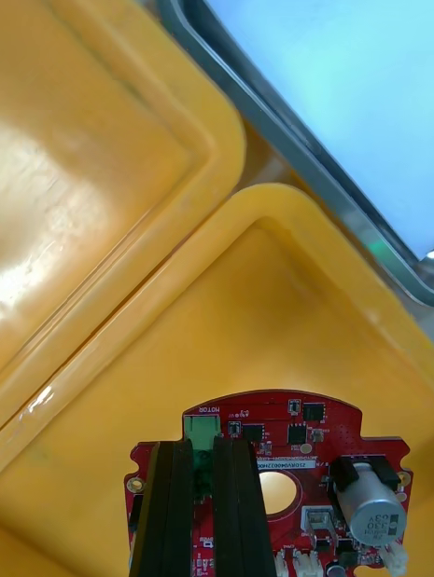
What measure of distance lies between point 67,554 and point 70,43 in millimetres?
362

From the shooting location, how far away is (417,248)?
9.30 inches

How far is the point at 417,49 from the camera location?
0.202 metres

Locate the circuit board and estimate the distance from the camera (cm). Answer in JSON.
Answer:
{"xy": [305, 451], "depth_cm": 12.3}

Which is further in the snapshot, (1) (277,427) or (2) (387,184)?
(2) (387,184)

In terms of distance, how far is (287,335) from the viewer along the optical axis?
0.248 meters

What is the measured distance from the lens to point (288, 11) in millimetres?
191

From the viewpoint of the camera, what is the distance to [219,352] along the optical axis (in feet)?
0.814

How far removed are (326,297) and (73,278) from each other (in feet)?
0.533

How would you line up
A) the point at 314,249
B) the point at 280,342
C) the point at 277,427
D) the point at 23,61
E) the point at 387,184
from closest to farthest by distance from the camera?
the point at 277,427
the point at 314,249
the point at 23,61
the point at 387,184
the point at 280,342

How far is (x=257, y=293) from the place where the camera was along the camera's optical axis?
0.237 meters

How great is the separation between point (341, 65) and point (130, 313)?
0.582ft

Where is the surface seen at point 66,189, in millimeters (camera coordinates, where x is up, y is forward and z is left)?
(58, 212, 89)

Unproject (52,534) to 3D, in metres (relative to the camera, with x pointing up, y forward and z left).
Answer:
(-0.193, 0.286, 0.129)

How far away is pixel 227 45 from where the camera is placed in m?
0.193

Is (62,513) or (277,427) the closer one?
(277,427)

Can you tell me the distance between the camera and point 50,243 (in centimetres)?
22.1

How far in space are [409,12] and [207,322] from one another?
21.0cm
